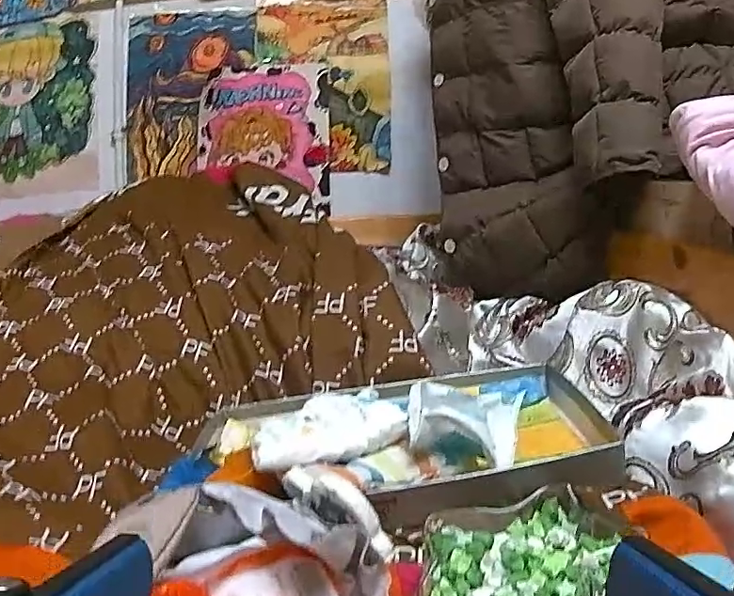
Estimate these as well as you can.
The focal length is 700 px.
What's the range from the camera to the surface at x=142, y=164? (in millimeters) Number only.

1326

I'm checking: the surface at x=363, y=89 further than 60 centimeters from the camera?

Yes

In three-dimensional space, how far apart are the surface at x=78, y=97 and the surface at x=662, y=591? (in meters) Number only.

1.427

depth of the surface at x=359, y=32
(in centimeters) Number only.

135.6

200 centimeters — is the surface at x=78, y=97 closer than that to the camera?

Yes

